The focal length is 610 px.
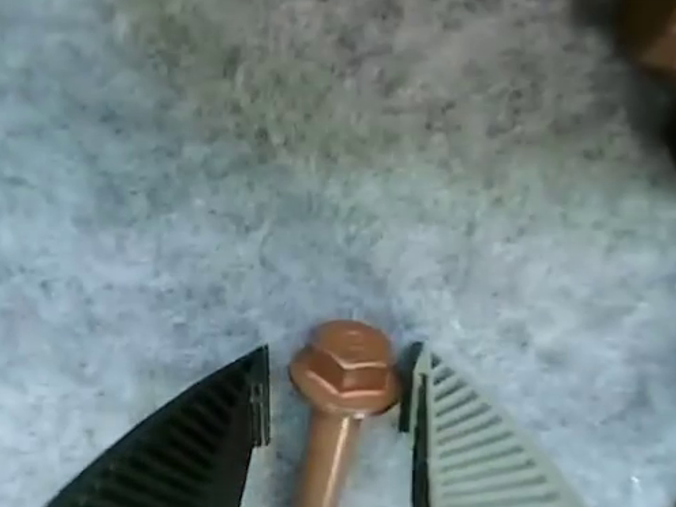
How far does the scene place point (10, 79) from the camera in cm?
9.4

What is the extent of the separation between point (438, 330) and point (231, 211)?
4.4 centimetres

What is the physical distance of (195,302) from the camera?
4.30 inches

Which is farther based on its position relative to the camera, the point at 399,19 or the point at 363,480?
the point at 363,480

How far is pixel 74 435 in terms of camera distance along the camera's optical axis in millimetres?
119

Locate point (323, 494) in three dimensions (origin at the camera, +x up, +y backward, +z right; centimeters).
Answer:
(-4.6, -11.6, -0.3)

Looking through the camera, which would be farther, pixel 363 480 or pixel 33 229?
pixel 363 480

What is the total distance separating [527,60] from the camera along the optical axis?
0.098m

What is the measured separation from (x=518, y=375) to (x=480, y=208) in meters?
0.035

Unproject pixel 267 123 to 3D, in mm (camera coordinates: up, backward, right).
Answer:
(21, -99, -11)

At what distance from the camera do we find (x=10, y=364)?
0.112 metres

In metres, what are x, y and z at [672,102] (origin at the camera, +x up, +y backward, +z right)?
(0.024, -0.102, 0.053)

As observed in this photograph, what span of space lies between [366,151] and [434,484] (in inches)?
2.06

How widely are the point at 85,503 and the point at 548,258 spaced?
0.276 ft

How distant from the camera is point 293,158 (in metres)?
0.101

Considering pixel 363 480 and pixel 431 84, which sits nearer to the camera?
pixel 431 84

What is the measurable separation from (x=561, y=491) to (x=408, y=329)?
0.124 feet

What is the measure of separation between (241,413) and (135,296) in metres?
0.028

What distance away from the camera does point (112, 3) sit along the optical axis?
0.091 m

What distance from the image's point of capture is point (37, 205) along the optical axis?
0.101 meters

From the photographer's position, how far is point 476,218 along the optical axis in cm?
10.7
